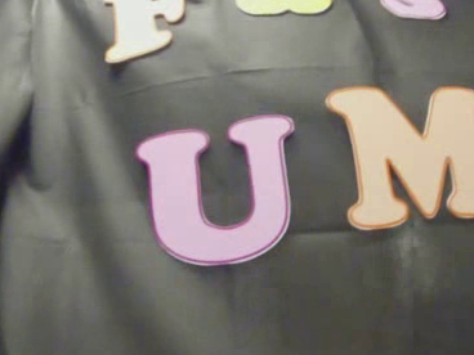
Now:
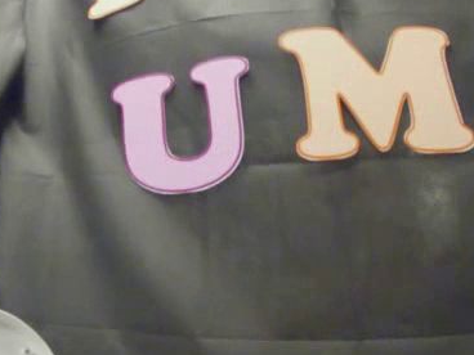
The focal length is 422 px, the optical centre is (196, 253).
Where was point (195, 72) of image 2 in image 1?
[233, 131]
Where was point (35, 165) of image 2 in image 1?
[46, 227]
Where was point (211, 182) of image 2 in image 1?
[254, 252]
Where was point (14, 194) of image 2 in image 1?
[23, 261]
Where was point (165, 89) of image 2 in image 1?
[199, 148]
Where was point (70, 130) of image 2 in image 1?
[85, 188]
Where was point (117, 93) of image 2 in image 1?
[143, 149]
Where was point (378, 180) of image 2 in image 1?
[423, 247]
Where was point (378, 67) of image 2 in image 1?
[421, 130]
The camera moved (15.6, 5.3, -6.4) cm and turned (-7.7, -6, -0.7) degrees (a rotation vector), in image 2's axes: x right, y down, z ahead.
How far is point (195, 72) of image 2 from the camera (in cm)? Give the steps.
Match in image 1: (233, 131)
Lens distortion: too large to triangulate
Depth ≈ 81.7 cm
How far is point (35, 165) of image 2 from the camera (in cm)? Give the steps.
Match in image 1: (46, 227)
Lens distortion: too large to triangulate
Depth ≈ 93.9 cm
